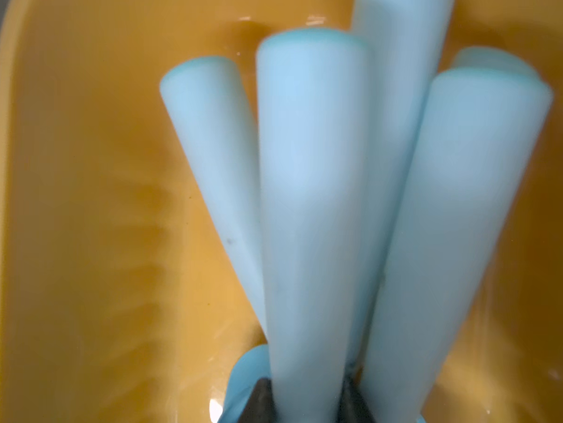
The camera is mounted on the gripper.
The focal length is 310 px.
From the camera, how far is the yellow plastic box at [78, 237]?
Around 102mm
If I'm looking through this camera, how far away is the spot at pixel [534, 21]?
Around 82mm
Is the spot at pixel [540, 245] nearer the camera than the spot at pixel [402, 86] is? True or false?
False
